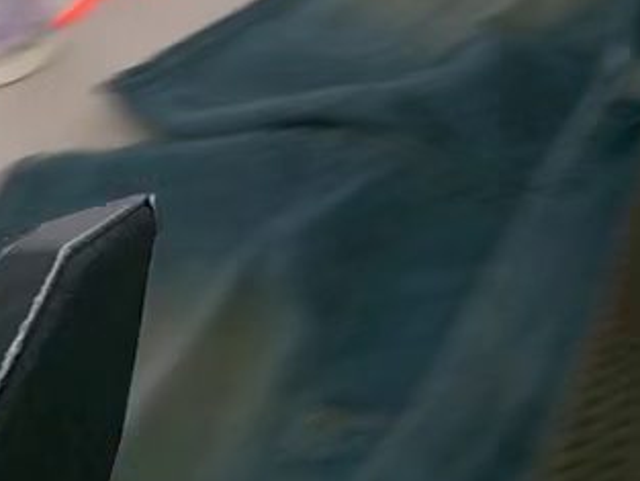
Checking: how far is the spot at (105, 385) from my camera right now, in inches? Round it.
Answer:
3 in.
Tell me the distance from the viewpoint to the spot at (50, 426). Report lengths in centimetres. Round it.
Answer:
7 cm.
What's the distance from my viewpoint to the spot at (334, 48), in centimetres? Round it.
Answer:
39 cm.
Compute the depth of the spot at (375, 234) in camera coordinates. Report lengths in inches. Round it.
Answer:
11 in.
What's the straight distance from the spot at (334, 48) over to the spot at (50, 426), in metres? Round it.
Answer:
0.34 m.
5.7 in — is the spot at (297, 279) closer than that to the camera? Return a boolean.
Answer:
False
